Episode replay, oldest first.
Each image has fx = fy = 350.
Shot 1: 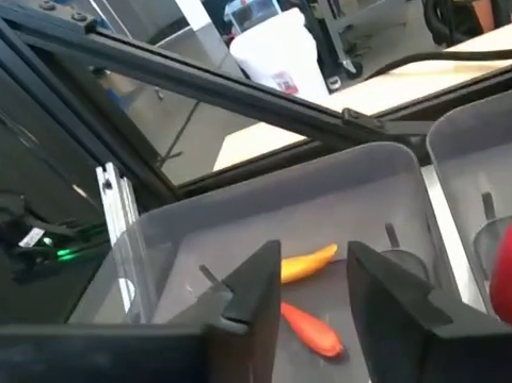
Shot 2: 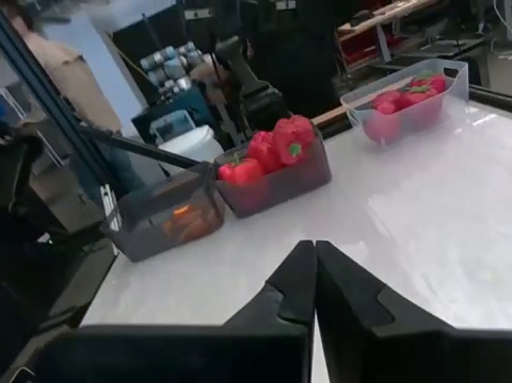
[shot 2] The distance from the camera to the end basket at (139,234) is 58.0cm.
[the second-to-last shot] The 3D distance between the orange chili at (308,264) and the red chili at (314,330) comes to 4.5cm.
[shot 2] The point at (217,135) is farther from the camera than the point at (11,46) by 206.3cm.
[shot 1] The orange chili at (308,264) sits 22.9cm from the camera.
